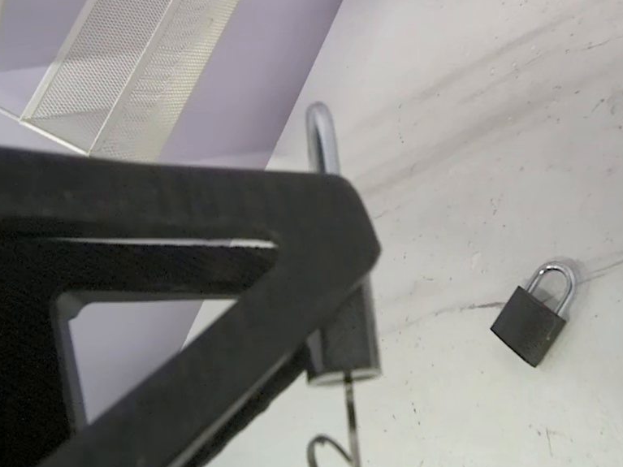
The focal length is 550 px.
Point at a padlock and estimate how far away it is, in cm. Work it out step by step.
Location: (528, 324)
Endpoints: (511, 349), (569, 265)
Size in pixels = sqrt((569 - 511)**2 + (349 - 265)**2) = 102 px
Actual size ~ 5.2 cm
Depth = focal length * actual size / size in pixels = 550 * 5.2 / 102 = 28.0 cm
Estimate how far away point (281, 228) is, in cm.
8.3
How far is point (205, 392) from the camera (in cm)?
7.1
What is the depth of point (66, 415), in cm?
10.2
